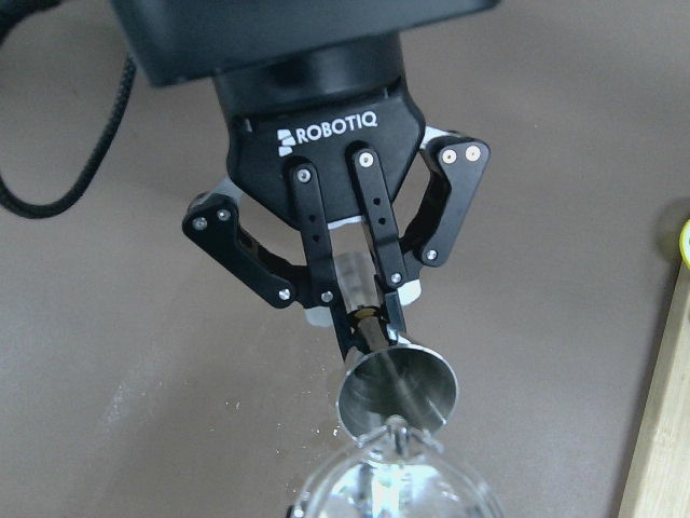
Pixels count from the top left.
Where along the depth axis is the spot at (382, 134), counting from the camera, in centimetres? Approximately 19cm
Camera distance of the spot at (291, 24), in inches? Approximately 4in
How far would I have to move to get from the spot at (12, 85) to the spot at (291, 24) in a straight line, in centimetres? Approximately 36cm
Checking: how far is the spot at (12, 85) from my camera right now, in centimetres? Approximately 37cm
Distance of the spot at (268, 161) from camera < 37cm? Yep
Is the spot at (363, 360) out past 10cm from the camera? Yep
